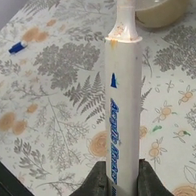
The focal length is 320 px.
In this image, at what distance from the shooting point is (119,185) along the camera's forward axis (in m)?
0.116

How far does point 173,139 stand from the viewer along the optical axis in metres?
0.386

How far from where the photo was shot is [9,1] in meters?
0.820

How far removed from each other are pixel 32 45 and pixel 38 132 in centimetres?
23.3

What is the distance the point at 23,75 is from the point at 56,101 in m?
0.128

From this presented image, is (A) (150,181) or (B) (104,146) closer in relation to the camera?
(A) (150,181)

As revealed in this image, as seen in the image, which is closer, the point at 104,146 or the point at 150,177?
the point at 150,177

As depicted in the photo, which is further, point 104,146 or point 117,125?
point 104,146

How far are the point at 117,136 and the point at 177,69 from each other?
359 millimetres

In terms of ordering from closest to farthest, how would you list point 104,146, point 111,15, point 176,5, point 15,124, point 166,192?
point 166,192 < point 104,146 < point 176,5 < point 15,124 < point 111,15

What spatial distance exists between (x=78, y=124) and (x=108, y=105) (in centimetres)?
37.5

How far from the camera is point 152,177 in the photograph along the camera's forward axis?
4.61 inches

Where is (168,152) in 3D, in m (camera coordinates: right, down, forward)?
(0.087, 0.067, 0.379)

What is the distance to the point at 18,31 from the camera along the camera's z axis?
2.445 feet

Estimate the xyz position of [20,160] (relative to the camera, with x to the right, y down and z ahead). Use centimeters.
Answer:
(-12.0, 9.8, 50.0)

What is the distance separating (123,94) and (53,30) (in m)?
0.590

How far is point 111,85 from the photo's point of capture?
0.106 meters

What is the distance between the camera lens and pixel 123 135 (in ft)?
0.359

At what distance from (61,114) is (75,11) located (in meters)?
0.258

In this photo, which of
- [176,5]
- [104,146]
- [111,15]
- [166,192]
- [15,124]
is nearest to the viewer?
[166,192]

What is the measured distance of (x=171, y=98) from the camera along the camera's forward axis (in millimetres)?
424

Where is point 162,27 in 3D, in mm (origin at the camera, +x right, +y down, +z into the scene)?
(105, -114, 516)

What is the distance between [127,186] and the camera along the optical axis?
0.116 m
